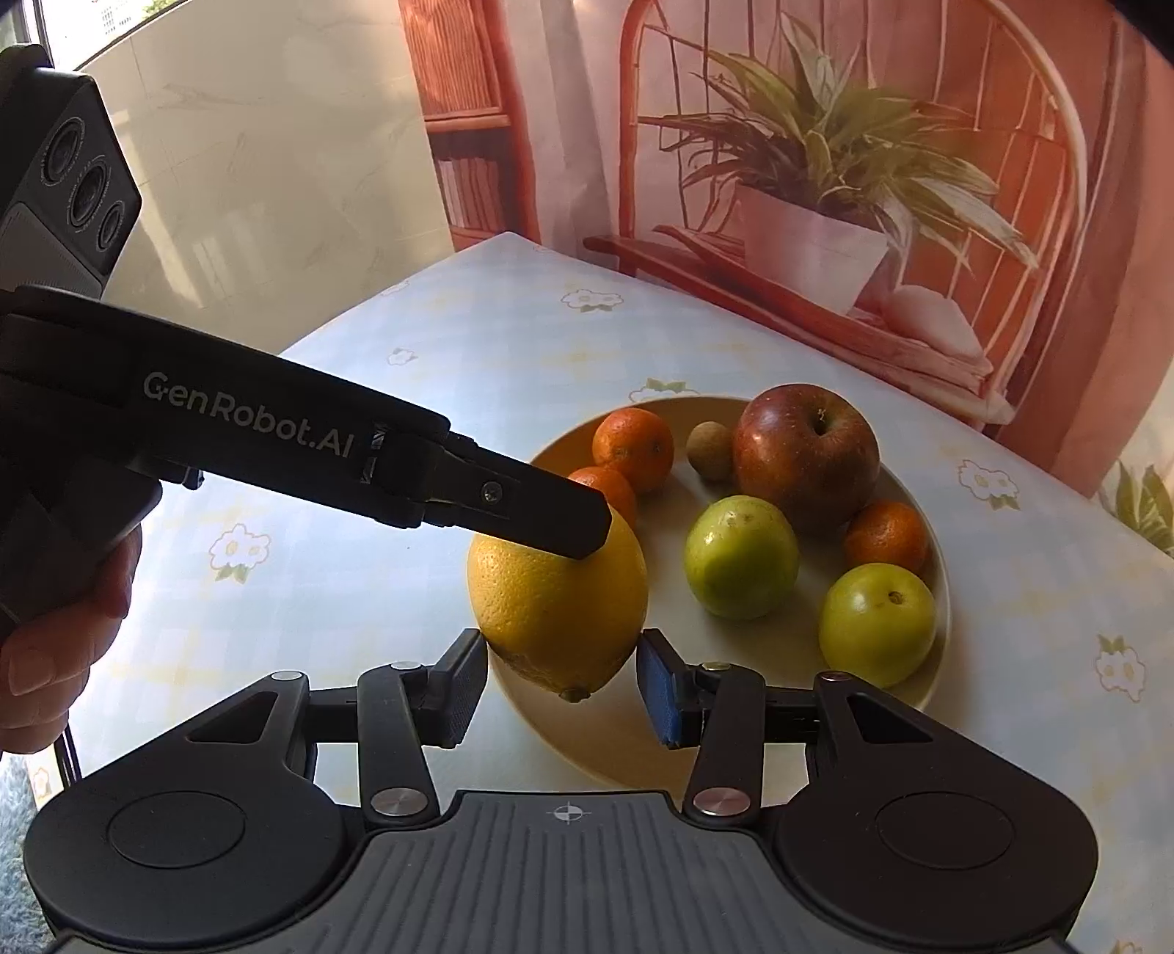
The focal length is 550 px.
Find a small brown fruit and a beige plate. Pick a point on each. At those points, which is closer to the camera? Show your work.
Small brown fruit: pixel (711, 442), depth ~ 24.9 cm
Beige plate: pixel (605, 733), depth ~ 18.3 cm
Depths: 18.3 < 24.9
Closer: beige plate
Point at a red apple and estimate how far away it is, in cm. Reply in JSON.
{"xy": [805, 448], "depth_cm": 20.0}
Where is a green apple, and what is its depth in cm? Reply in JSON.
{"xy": [739, 548], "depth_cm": 18.4}
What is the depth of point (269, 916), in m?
0.036
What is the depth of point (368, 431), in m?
0.080
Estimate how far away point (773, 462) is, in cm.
20.7
